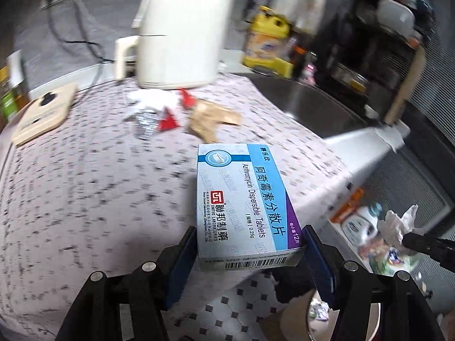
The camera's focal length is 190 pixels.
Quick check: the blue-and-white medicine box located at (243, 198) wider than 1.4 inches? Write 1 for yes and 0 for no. 1
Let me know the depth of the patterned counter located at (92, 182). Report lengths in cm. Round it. About 19 centimetres.
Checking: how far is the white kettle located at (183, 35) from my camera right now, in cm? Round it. About 29 centimetres.
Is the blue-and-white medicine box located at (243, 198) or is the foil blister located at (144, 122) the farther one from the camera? The foil blister.
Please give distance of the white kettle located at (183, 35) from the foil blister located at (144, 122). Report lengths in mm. About 206 millimetres.
